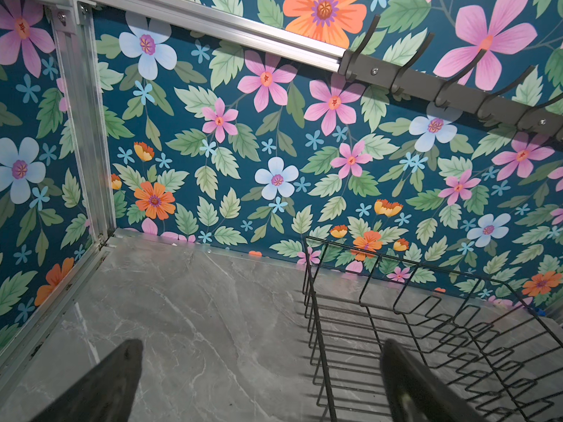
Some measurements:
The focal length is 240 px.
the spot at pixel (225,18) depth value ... 34 centimeters
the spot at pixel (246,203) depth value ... 52 centimeters
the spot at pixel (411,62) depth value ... 36 centimeters
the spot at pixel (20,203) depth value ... 32 centimeters
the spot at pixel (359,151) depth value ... 49 centimeters
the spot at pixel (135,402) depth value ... 8 centimeters
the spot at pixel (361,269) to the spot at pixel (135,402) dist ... 62 centimeters
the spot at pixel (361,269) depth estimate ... 64 centimeters
